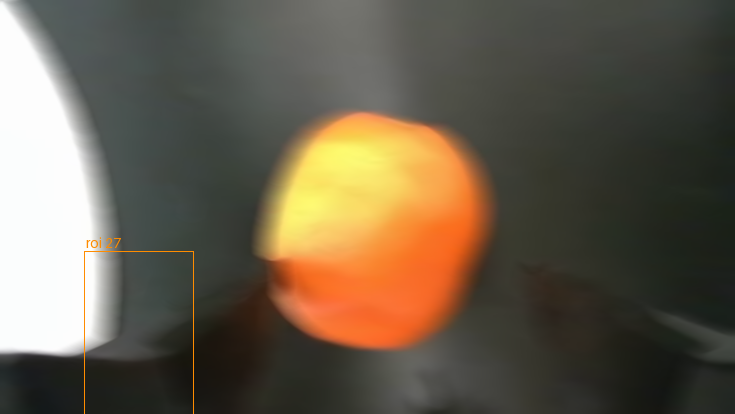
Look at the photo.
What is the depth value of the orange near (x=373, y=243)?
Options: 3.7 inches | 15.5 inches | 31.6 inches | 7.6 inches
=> 3.7 inches
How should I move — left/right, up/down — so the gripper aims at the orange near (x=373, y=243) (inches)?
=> 0.4 inches to the left and 0.6 inches up.
